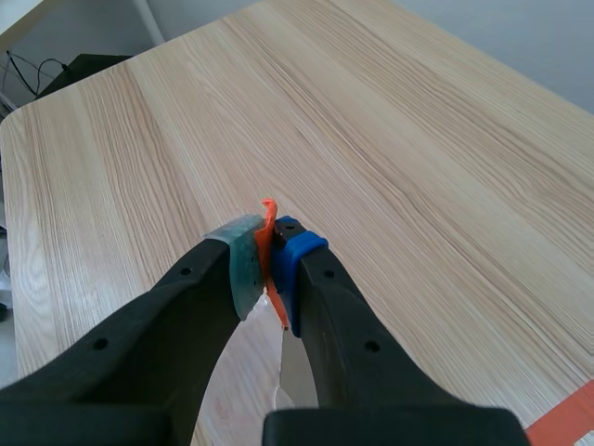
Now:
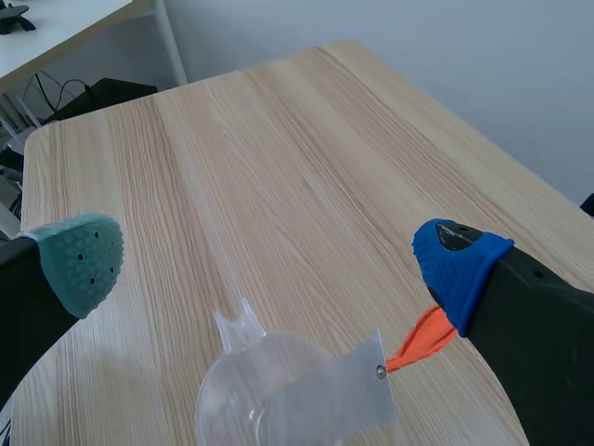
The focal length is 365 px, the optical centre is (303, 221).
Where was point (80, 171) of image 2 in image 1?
[59, 152]
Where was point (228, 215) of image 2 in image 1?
[221, 179]
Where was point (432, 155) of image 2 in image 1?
[436, 87]
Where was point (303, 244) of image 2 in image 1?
[304, 201]
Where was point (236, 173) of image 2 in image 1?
[224, 133]
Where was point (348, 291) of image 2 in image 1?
[358, 245]
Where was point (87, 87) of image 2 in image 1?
[65, 67]
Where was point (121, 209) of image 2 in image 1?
[107, 187]
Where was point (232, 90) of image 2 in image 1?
[210, 44]
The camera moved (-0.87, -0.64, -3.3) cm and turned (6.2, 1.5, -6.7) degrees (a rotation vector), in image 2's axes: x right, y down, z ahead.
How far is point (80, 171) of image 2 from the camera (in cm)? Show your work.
Match in image 1: (59, 152)
Lens distortion: small
With the camera's turn undone = (59, 152) rotated by (-6.2, -1.5, 6.7) degrees = (57, 163)
Disparity in x = 57 − 80 = -23 px
Pixels from centre = 57 − 303 = -246 px
Depth = (focal length × move right − pixels from centre × move ahead) / disparity = (365 × (-0.87) − (-246) × (-3.3)) / (-23) = (-317.55 − 811.8) / (-23) = -1129.35 / (-23) = 49.1 cm
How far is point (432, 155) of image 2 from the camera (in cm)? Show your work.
Match in image 1: (436, 87)
Lens distortion: small
With the camera's turn undone = (436, 87) rotated by (-6.2, -1.5, 6.7) degrees = (433, 146)
Disparity in y = 146 − 155 = -9 px, too small to triangulate
Depth ≈ 47.9 cm
